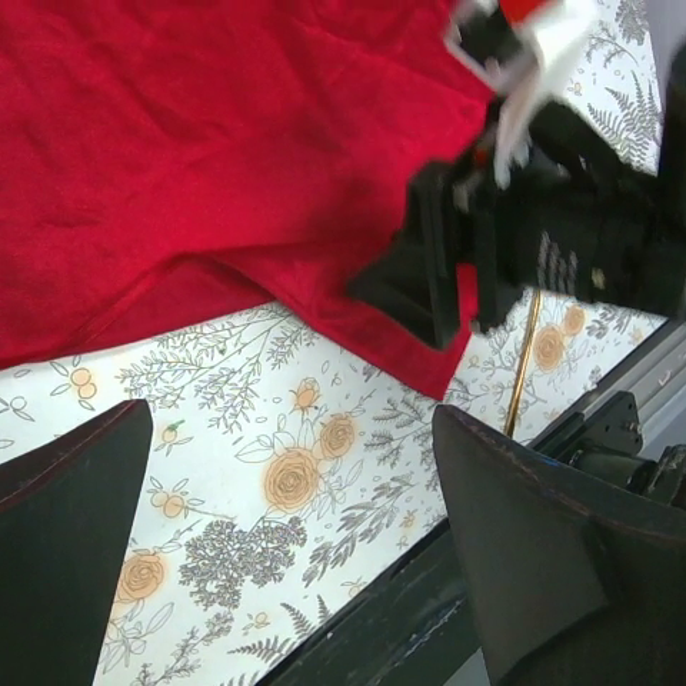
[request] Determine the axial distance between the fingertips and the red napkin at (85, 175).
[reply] Roughly 161 mm ahead of the tips.
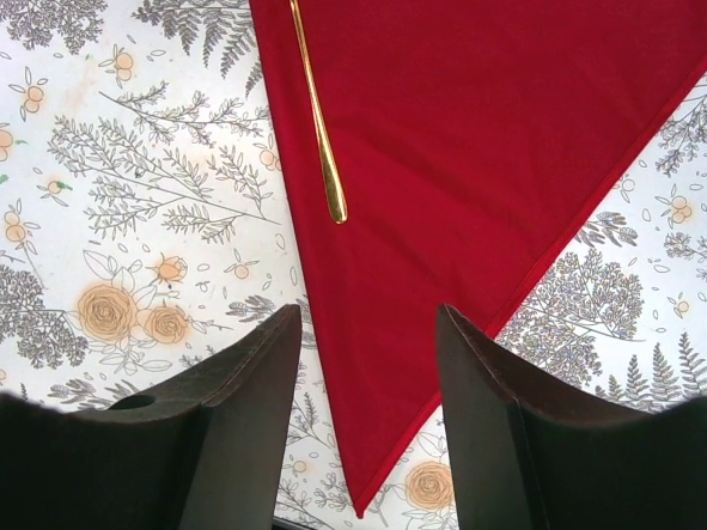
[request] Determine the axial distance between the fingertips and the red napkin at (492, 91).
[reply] Roughly 186 mm ahead of the tips.
